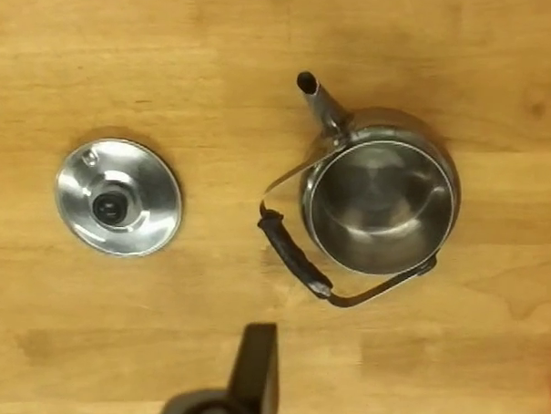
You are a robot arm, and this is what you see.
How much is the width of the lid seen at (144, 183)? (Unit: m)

about 0.095 m

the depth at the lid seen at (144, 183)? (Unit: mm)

about 502 mm

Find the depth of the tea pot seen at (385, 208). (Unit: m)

about 0.524 m

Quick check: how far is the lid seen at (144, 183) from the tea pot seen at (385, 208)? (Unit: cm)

about 18.5 cm

